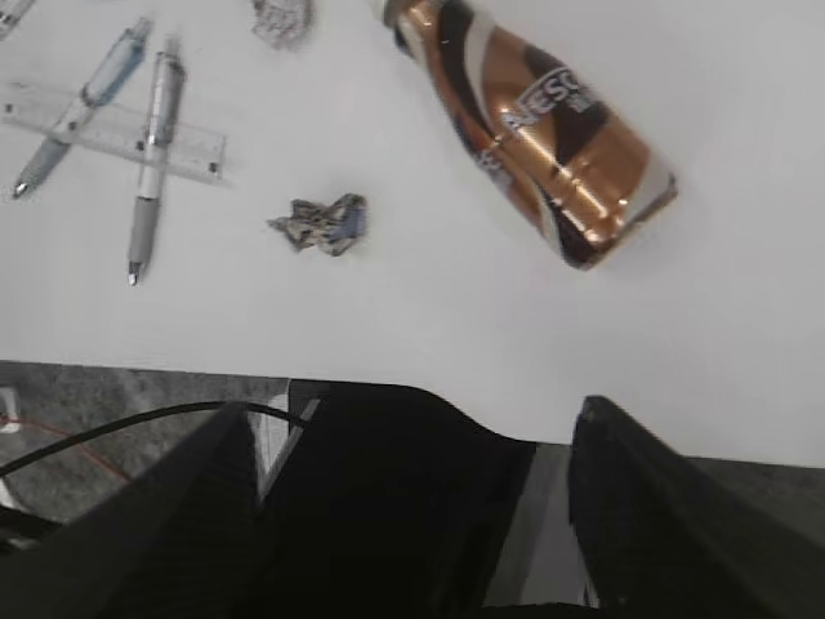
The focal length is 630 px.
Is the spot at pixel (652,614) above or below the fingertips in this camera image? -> below
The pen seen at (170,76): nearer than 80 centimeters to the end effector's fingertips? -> yes
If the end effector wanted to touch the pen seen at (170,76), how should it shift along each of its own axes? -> 12.9 centimeters left, 3.2 centimeters up, 28.1 centimeters forward
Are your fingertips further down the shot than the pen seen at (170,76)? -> yes
